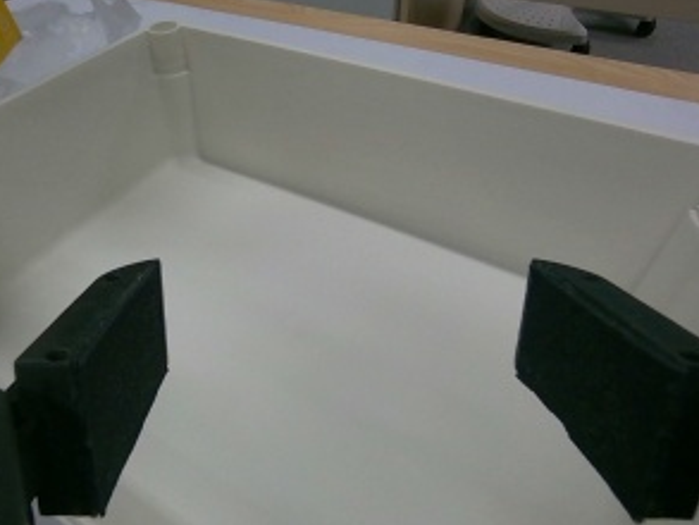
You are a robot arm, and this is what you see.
Input: how much farther is pixel 251,507 compared to pixel 578,385
(Unit: cm)
Output: 8.5 centimeters
Input: Pixel 251,507 from pixel 578,385, distance? (Unit: cm)
Output: 12.8 centimeters
Input: Depth to pixel 203,354, please. (Unit: cm)
Output: 21.8 centimeters
Input: In this image, which is closer: pixel 180,130 or pixel 464,235?
Output: Pixel 464,235
Input: please estimate depth for pixel 430,349
(Unit: cm)
Output: 22.5 centimeters
Input: Next, the distance between pixel 203,354 and pixel 180,130. (Unit: cm)
Output: 15.3 centimeters
